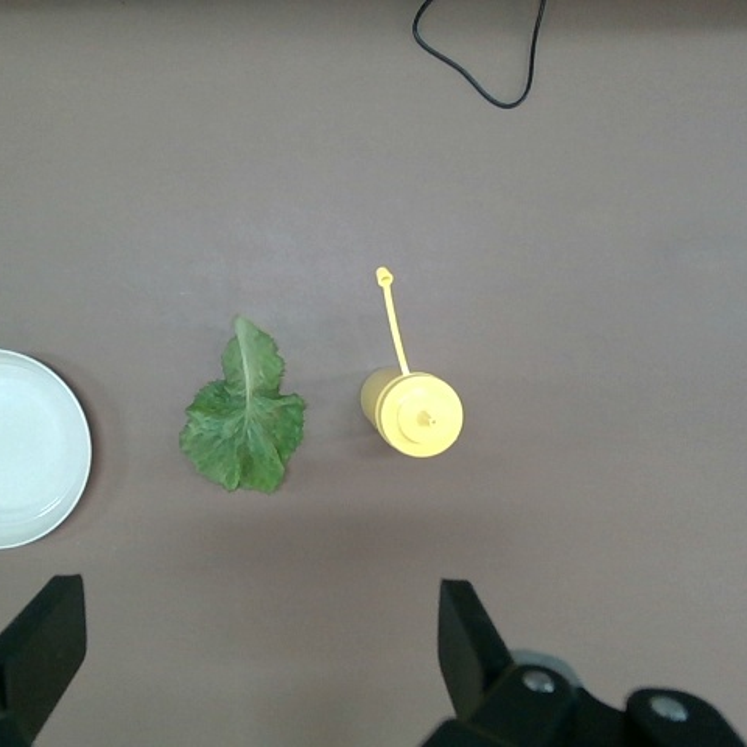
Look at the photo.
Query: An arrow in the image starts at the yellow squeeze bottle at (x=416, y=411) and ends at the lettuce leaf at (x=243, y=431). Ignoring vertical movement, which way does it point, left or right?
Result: left
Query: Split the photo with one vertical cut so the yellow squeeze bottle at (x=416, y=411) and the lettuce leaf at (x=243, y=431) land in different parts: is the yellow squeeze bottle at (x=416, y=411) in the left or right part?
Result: right
